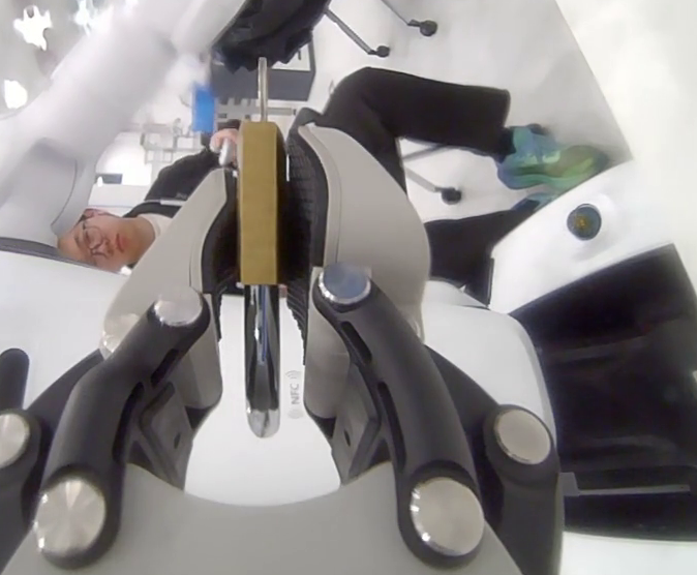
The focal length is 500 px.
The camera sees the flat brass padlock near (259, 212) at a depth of 0.09 metres.
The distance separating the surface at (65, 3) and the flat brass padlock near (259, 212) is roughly 5.62 metres.
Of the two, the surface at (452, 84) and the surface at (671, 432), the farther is the surface at (452, 84).
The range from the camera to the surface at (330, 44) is 3.01 metres.
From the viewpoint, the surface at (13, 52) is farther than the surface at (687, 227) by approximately 3.52 metres.
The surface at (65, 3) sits 4.13 metres from the camera.
